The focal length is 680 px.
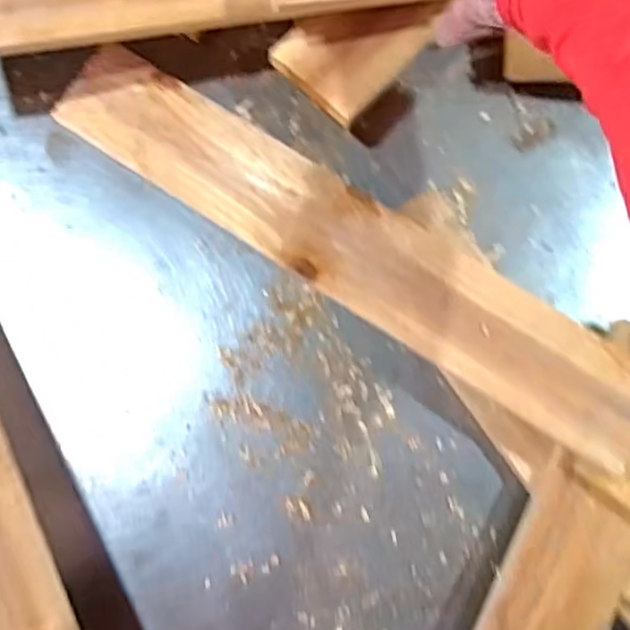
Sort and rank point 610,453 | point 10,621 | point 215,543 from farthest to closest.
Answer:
point 215,543, point 610,453, point 10,621

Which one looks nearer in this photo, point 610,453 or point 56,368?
point 610,453

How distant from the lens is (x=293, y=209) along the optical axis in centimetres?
50.8

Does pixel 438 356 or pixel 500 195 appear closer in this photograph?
pixel 438 356

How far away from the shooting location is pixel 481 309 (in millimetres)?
492

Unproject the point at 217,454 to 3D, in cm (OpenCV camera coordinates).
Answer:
(-7.6, 10.8, 52.5)

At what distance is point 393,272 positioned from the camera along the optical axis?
49.5 centimetres

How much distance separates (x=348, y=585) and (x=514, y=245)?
294 millimetres

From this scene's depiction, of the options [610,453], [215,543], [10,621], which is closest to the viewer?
[10,621]

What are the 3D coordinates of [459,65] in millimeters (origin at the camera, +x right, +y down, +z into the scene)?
(119, -205, 560)

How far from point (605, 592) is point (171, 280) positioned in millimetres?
390

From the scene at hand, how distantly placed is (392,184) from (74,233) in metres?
0.259

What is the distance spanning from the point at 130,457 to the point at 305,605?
175 mm

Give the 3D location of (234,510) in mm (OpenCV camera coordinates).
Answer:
(-62, 150, 520)

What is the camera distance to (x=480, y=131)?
56.1 cm

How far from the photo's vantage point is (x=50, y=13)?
0.451 m

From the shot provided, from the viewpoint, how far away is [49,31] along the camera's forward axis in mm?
453

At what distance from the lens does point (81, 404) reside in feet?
1.729

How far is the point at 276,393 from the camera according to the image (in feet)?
1.728

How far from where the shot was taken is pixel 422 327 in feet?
1.597

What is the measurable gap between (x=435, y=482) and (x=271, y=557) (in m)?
0.137

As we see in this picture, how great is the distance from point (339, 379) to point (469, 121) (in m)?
0.238
